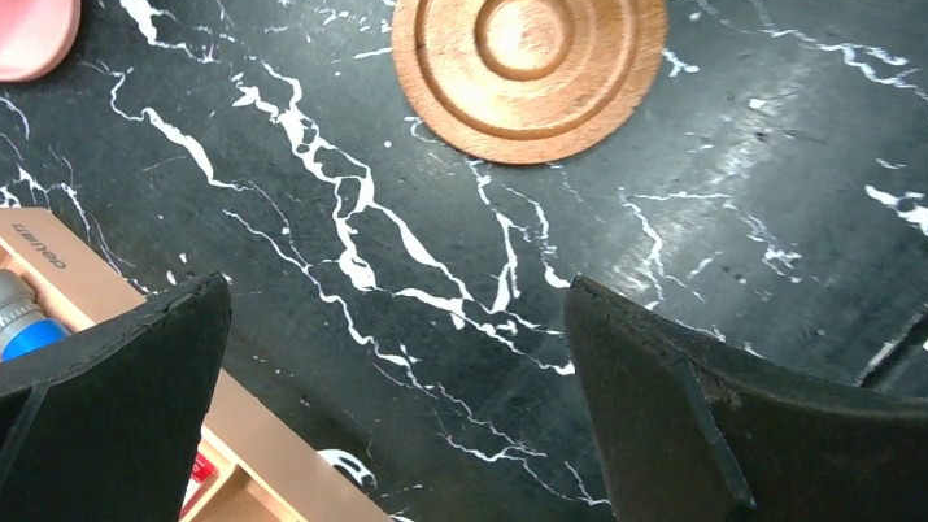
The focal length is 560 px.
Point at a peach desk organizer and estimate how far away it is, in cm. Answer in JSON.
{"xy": [278, 483], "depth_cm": 22.1}
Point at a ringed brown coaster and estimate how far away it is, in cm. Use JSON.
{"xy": [530, 22], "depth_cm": 23.2}
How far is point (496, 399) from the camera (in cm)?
24.2
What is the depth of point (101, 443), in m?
0.09
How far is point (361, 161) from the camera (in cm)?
25.1
